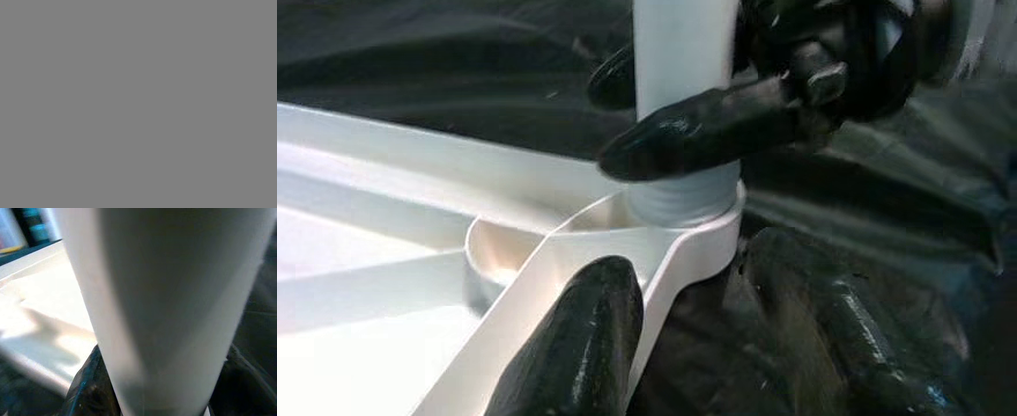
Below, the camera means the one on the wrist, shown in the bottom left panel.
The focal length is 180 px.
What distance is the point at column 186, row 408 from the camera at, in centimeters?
6cm

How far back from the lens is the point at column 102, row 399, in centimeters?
6cm

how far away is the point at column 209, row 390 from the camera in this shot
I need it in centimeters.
6cm

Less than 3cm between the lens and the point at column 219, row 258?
nope

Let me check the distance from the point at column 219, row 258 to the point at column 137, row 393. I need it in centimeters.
5cm

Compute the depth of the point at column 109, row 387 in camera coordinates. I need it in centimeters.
6cm

